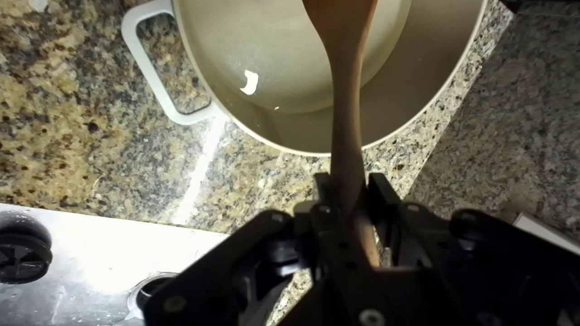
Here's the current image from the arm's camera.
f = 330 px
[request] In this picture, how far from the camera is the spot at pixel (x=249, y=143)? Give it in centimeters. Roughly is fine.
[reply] 37
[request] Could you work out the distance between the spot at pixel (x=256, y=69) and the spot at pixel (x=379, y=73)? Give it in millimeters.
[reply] 131
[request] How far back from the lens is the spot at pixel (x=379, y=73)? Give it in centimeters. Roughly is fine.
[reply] 35
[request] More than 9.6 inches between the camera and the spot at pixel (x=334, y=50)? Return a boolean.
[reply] False
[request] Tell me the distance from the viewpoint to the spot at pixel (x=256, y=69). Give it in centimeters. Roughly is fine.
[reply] 32
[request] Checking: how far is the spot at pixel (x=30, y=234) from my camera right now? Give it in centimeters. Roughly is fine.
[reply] 48
